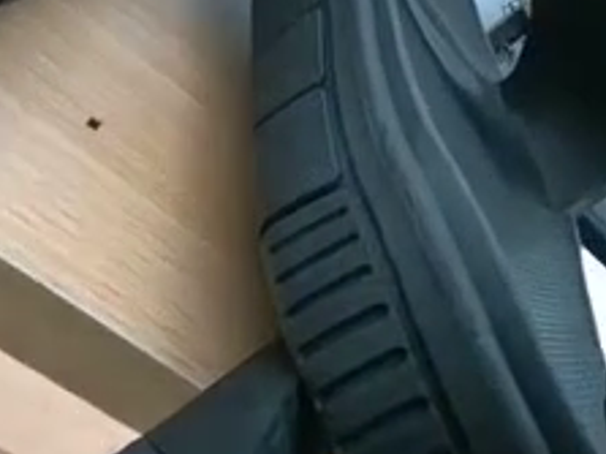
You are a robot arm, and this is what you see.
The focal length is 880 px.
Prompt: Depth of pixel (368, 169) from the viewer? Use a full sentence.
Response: Measured from the camera, pixel (368, 169) is 9.9 cm away.

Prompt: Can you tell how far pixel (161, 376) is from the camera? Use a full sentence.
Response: From where the picture was taken, pixel (161, 376) is about 10.9 cm away.

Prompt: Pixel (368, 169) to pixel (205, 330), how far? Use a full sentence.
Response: A straight line from pixel (368, 169) to pixel (205, 330) would be 3.5 cm long.

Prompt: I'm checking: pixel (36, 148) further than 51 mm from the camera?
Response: Yes.

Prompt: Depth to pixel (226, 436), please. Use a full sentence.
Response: From where the picture was taken, pixel (226, 436) is about 7.6 cm away.

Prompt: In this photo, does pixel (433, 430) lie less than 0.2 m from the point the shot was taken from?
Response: Yes.

